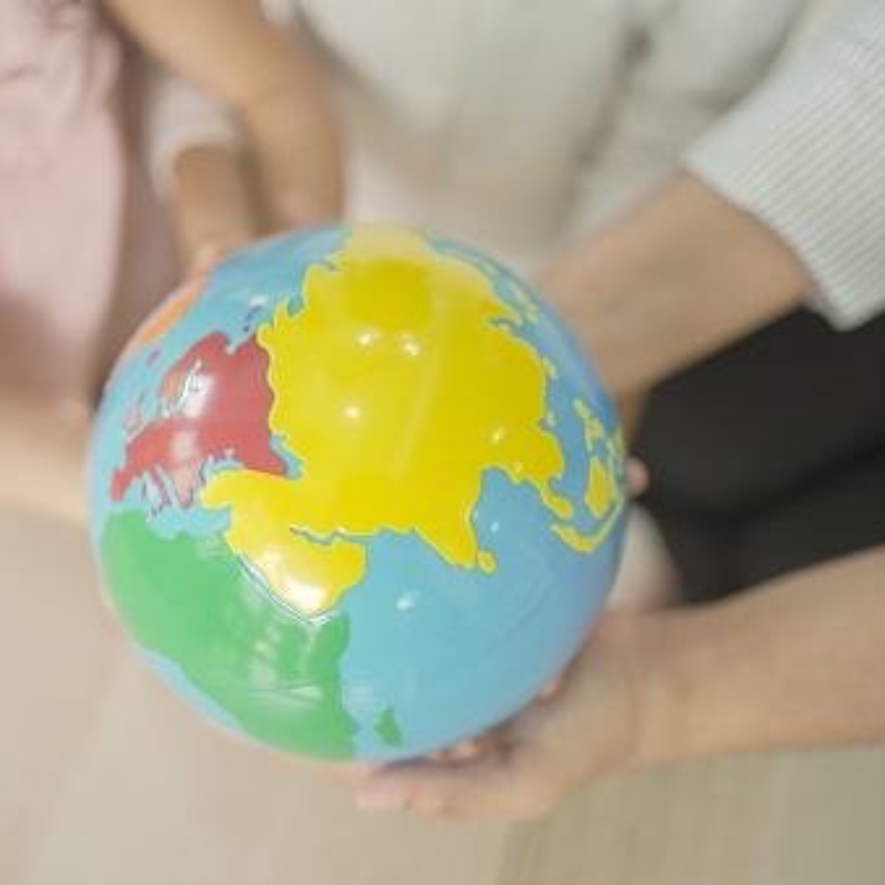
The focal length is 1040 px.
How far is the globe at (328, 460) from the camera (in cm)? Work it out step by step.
Endpoints: (91, 497), (629, 497)
True size ~ 26.4 cm
Size in pixels = 629 - 91 = 538 px
Depth = focal length * true size / size in pixels = 1040 * 26.4 / 538 = 51.0 cm
